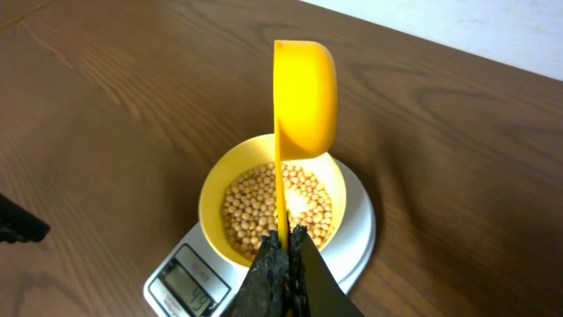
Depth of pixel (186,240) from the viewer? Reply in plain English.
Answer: Its depth is about 283mm.
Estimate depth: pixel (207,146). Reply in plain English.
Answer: Estimated at 369mm.
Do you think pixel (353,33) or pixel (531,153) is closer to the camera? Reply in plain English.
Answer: That's pixel (531,153).
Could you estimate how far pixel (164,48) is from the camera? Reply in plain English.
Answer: Approximately 496mm.
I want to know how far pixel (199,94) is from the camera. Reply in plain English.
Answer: Close to 422mm.
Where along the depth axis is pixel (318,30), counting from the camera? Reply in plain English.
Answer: Around 462mm.
